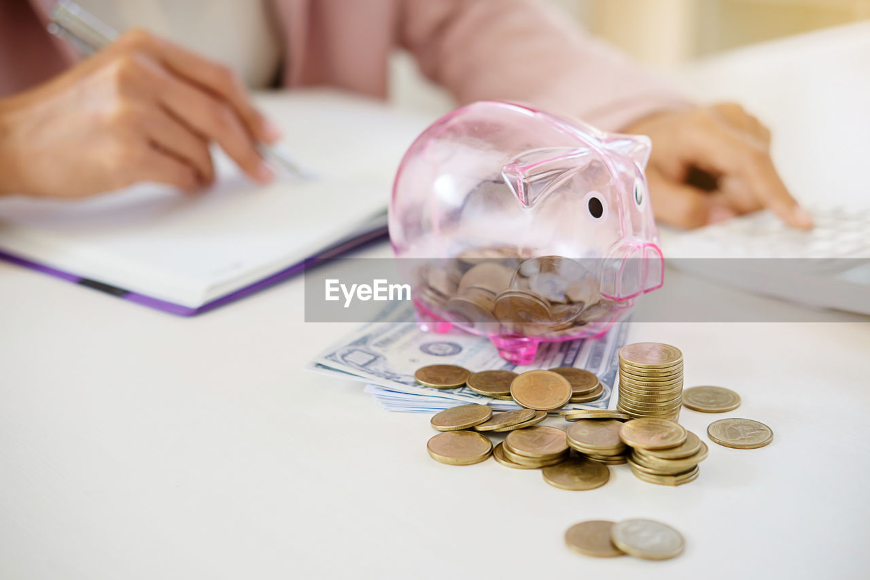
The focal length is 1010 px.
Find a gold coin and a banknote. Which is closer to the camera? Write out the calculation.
Gold coin: pixel (671, 462), depth ~ 30.2 cm
Banknote: pixel (472, 352), depth ~ 38.4 cm
Compare the depths: 30.2 < 38.4
Closer: gold coin
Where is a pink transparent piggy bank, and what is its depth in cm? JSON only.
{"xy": [523, 227], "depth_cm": 36.7}
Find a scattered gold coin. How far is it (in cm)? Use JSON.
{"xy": [646, 539], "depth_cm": 28.1}
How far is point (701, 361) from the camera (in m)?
0.377
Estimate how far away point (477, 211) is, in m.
0.375
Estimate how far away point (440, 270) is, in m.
0.387
